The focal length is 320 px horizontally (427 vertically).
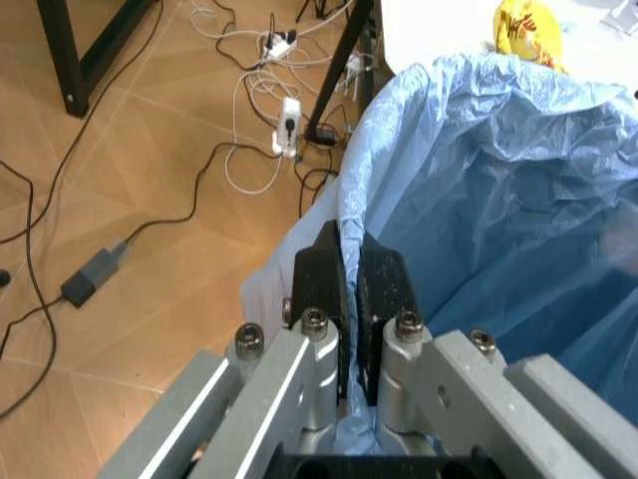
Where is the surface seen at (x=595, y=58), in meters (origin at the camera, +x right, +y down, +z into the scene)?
(0.371, -0.182, 0.429)

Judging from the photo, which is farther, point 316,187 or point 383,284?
point 316,187

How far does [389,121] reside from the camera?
0.392 ft

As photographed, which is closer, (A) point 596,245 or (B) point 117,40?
(A) point 596,245

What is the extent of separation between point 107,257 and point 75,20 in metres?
0.913

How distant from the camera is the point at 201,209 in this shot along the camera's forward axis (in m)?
1.060

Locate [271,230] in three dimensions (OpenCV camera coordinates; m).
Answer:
(-0.160, -0.026, 1.110)

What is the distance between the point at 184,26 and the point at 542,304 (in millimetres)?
1677

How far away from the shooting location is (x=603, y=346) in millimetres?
189

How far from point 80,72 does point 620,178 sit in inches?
51.11

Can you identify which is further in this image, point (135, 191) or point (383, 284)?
point (135, 191)

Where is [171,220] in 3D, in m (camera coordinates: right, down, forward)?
(-0.460, -0.047, 1.008)

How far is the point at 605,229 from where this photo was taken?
17.8 cm

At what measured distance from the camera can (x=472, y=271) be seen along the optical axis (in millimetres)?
222

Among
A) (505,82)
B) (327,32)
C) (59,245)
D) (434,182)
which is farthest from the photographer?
(327,32)

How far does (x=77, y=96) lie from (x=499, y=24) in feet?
3.921

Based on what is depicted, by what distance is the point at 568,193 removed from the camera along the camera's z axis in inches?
6.99

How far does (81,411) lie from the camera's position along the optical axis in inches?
28.26

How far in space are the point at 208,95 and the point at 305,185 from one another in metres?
0.495

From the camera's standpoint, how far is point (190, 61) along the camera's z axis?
1.382m

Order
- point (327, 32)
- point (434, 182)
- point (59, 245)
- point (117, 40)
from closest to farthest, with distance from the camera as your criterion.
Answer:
point (434, 182), point (59, 245), point (117, 40), point (327, 32)

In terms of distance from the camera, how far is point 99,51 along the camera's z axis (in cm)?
114.0

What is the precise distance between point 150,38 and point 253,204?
775 mm
